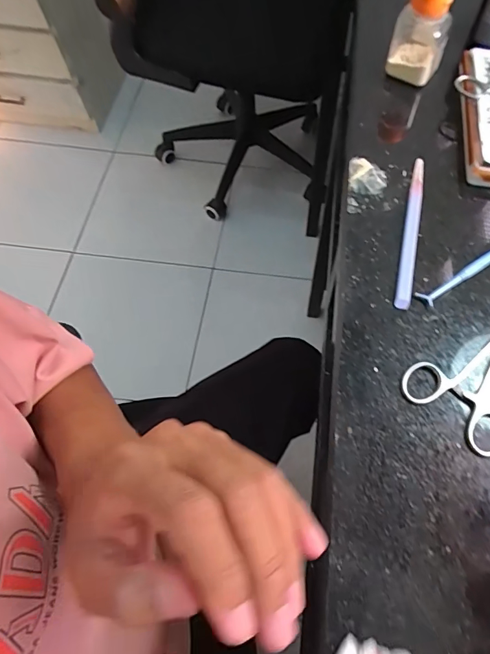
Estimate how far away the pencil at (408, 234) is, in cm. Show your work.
Edges: (421, 158), (401, 309)
Real size parallel to the image plane ≈ 11.6 cm
Size in the image = √((421 − 401)² + (309 − 158)²) = 152 px
Focal length ≈ 420 px
Distance = focal length × real size / size in the image = 420 × 11.6 / 152 = 32.1 cm
